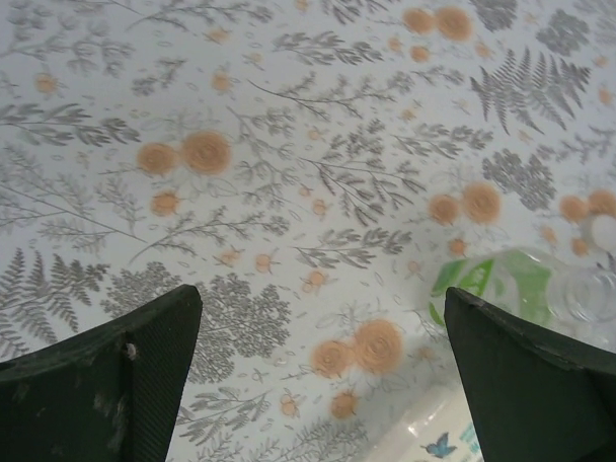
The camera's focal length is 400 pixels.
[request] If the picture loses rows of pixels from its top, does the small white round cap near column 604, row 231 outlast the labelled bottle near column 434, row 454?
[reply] No.
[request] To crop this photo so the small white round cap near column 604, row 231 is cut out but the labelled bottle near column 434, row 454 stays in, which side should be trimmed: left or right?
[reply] Right.
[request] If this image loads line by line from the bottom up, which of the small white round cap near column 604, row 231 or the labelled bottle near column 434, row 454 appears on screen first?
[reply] The labelled bottle.
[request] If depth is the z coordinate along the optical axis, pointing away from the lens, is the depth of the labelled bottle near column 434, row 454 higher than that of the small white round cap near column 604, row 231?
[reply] No.
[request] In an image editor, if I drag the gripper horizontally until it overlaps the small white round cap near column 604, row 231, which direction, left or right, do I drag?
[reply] Right.
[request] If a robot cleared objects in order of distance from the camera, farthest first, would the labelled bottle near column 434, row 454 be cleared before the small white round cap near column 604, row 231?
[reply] No.
